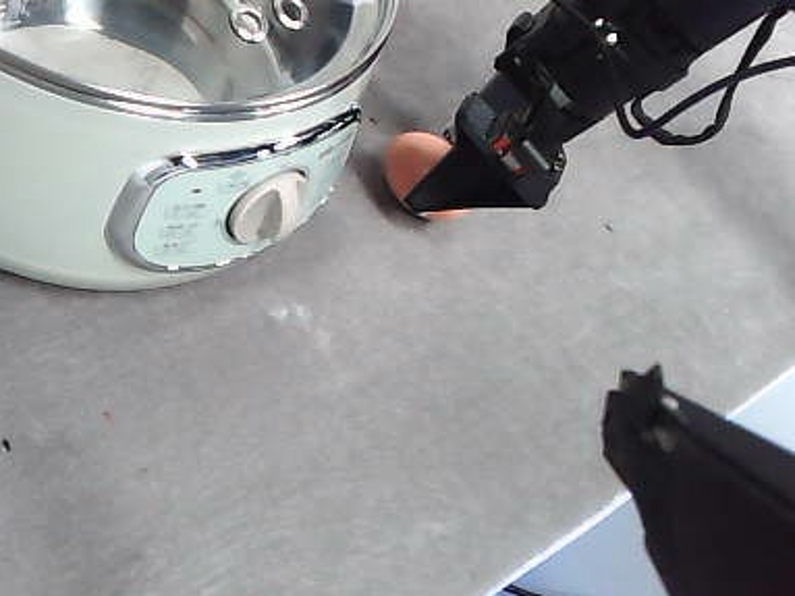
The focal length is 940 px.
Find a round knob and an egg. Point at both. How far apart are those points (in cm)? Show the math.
Round knob: pixel (268, 210), depth ≈ 38.9 cm
Egg: pixel (416, 152), depth ≈ 52.6 cm
Offset in the image plane ≈ 8.5 cm
Depth offset = 52.6 − 38.9 = 13.7 cm
Total distance = √(offset in the image plane² + depth offset²) = √(8.5² + 13.7²) = 16.1 cm
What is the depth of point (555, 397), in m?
0.500
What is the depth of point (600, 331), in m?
0.541
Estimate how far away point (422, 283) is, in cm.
51.7
